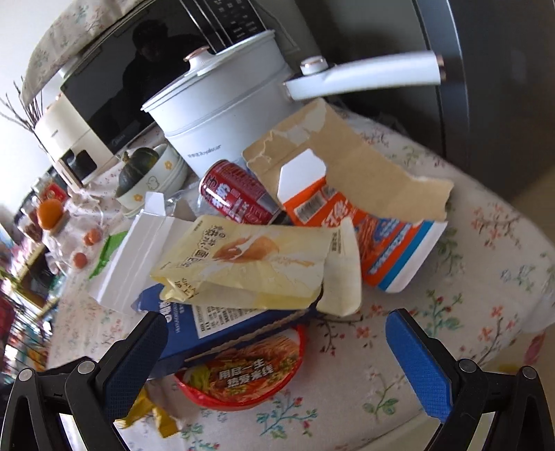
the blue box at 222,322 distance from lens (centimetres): 15.9
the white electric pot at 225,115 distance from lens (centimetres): 30.3
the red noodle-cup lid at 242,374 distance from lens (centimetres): 16.0
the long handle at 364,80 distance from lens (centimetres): 25.4
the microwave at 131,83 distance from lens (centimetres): 42.1
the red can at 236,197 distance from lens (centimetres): 23.1
